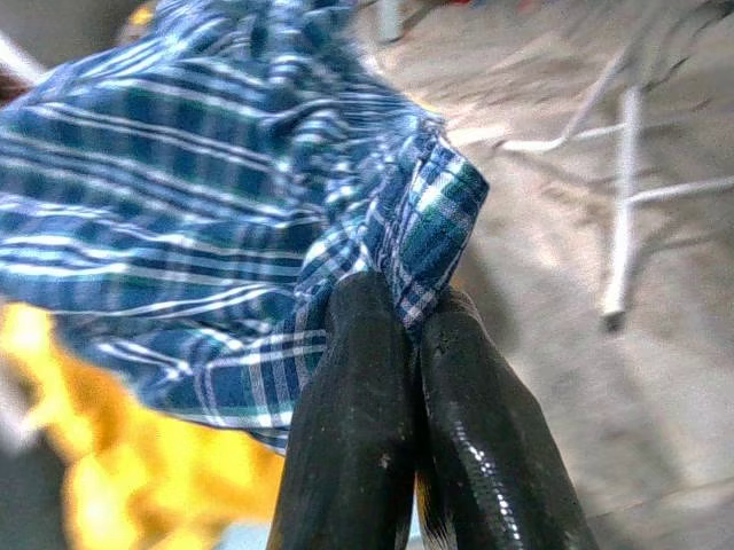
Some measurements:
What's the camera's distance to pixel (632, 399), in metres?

0.778 metres

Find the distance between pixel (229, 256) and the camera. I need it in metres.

0.130 metres

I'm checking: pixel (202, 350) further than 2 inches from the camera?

yes

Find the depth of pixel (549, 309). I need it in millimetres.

891 millimetres

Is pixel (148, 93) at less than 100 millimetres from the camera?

no

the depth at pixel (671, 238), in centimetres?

95.2 centimetres

